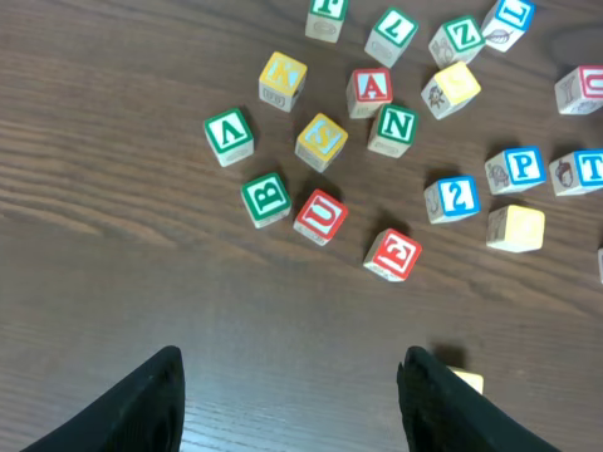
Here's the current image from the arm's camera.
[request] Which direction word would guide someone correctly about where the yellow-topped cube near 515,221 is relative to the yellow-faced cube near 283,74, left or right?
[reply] right
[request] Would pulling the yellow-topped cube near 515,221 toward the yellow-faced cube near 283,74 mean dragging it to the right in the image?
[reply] no
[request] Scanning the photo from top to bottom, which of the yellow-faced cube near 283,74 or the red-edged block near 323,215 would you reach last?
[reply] the red-edged block
